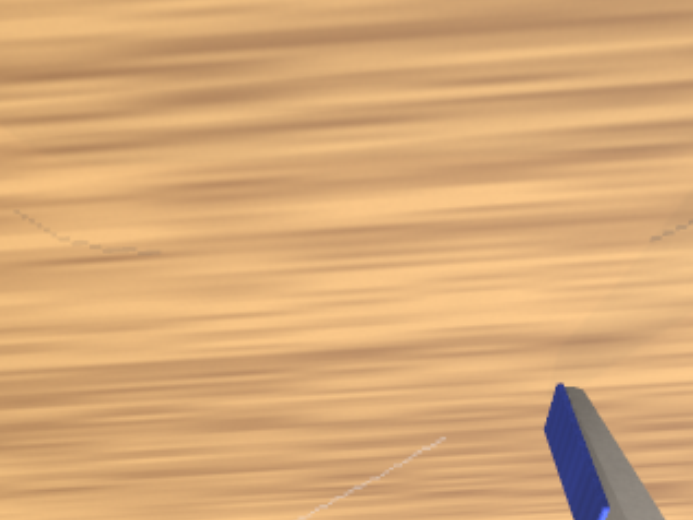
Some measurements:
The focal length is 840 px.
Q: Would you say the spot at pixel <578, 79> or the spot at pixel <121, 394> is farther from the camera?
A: spot at pixel <121, 394>
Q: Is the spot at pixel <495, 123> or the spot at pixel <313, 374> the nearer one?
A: spot at pixel <495, 123>
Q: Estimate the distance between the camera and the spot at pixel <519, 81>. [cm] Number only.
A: 9.9
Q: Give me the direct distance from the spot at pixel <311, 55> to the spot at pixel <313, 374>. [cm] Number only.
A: 4.9
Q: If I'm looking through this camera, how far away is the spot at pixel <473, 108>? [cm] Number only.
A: 10.0
